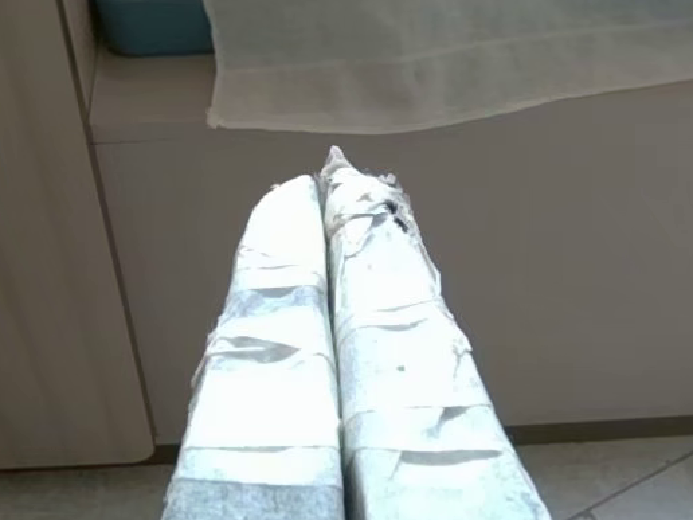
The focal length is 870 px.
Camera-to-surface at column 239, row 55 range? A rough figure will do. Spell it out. Fifty-one centimetres.
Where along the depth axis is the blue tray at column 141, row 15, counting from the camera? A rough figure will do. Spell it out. Fifty centimetres.
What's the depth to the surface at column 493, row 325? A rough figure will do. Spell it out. Sixty-seven centimetres.
